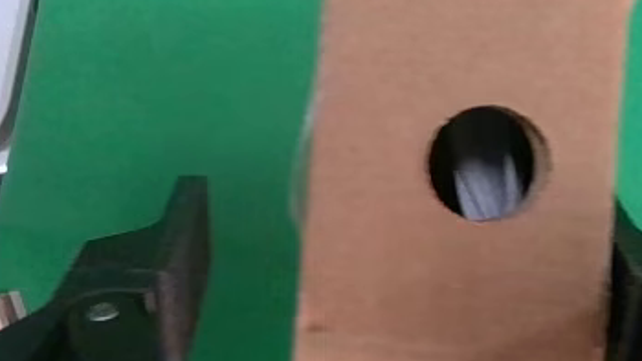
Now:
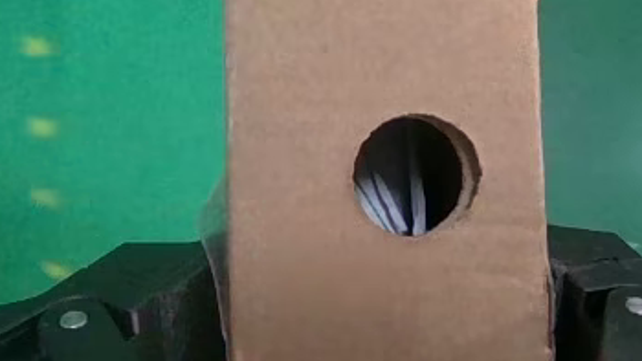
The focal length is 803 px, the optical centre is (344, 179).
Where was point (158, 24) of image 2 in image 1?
out of view
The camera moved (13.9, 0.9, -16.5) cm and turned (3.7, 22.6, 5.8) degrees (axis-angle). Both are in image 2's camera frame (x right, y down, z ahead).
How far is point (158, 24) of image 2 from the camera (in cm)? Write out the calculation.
In image 1: out of view, so can't triangulate
Estimated depth ≈ 56.5 cm
